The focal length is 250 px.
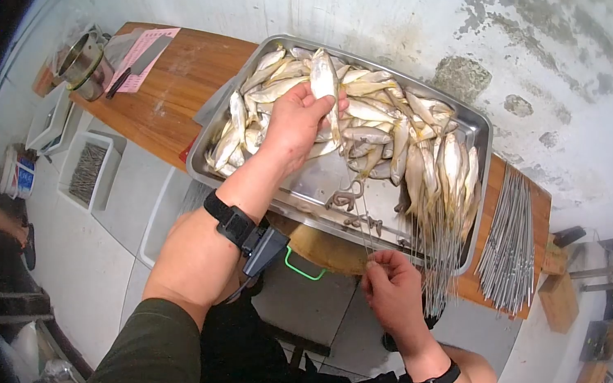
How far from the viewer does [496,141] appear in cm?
54.6

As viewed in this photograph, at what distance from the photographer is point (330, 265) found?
449mm

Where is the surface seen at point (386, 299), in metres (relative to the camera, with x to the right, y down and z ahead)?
(0.094, 0.131, 0.273)

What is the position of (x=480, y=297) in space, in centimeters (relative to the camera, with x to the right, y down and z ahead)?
(42.2, 26.6, 47.1)

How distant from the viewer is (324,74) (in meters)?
0.323

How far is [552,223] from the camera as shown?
1020mm

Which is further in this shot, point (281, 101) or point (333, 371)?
point (333, 371)

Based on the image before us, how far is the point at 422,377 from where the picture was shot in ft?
0.777

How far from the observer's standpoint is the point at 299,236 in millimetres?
463

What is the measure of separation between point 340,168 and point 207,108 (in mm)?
385

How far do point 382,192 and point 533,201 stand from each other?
53.2 cm

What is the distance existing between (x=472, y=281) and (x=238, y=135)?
0.639 metres

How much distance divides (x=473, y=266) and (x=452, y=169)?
0.277 metres

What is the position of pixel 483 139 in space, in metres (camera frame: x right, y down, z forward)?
(0.406, -0.133, 0.473)

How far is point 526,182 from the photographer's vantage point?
55.4cm

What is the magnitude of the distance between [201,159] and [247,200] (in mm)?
255

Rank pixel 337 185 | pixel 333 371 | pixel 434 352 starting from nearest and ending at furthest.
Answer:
pixel 434 352, pixel 337 185, pixel 333 371

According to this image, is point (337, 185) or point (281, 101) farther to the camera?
point (337, 185)

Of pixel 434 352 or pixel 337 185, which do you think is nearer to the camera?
pixel 434 352

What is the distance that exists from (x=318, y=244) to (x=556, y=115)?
23.88 inches

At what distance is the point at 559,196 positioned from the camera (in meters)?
0.529

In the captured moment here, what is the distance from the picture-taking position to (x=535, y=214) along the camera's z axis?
0.520 meters

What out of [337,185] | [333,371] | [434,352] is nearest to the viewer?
[434,352]
